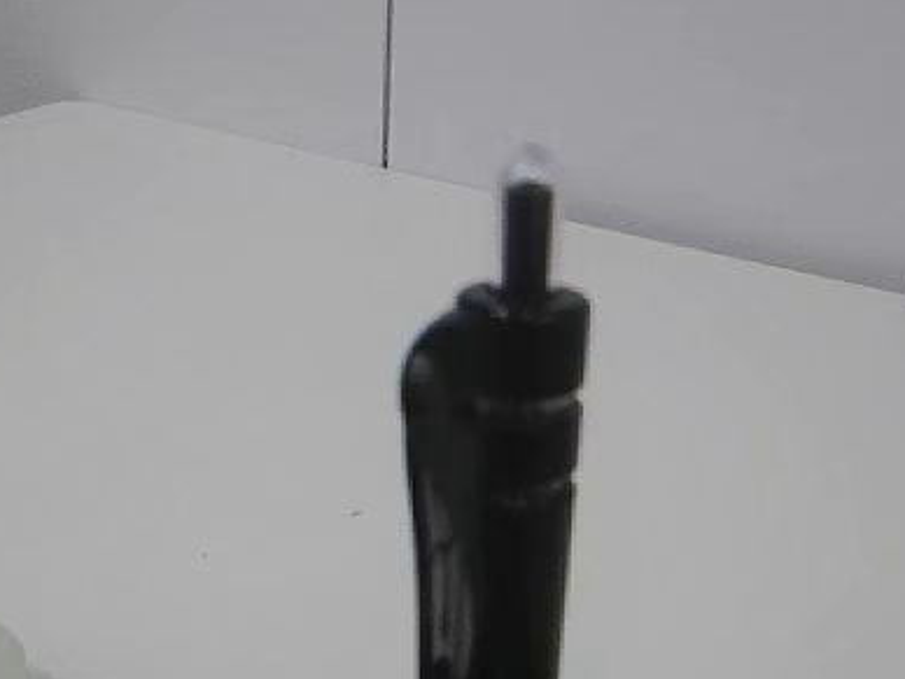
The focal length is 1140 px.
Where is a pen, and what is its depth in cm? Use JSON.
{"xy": [493, 374], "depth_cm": 9.2}
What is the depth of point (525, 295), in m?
0.091
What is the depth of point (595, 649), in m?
0.413
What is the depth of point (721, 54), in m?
0.718
